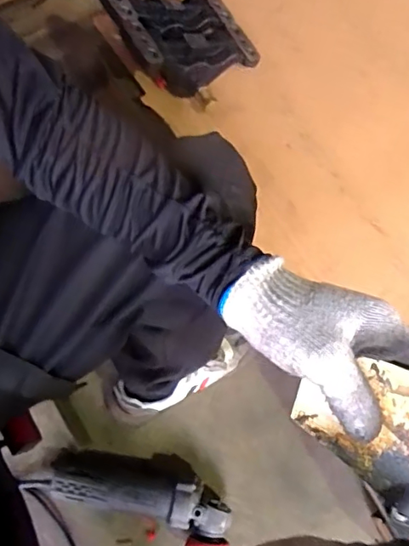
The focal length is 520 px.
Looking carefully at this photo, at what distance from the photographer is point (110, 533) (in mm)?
747

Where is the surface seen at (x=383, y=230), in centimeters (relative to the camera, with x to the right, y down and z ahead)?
(26.0, -6.0, 75.2)

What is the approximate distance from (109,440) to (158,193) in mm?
527

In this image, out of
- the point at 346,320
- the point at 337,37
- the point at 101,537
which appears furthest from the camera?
the point at 337,37

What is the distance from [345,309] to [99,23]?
30.11 inches

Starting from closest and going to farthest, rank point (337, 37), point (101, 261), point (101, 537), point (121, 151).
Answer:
point (121, 151), point (101, 261), point (101, 537), point (337, 37)

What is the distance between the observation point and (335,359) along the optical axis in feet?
1.006

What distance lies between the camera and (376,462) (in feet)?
1.069

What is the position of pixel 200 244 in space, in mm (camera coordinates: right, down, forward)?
(-2, -19, 365)

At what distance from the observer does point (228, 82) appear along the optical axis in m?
0.841

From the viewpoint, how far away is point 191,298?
0.496m

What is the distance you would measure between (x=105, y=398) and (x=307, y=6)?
2.400 ft

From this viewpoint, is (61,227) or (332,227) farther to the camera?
(332,227)

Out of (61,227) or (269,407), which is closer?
(61,227)

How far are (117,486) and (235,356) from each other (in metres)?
0.249

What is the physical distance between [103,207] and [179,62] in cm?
48.1

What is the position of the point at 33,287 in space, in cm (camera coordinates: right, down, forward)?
(-14.8, 1.4, 47.1)

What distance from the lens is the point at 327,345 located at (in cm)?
30.8

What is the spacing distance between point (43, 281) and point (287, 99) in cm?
54.0

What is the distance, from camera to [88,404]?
0.802 meters

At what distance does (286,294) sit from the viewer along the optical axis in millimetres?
336

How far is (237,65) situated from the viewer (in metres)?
0.850

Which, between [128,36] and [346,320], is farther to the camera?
[128,36]
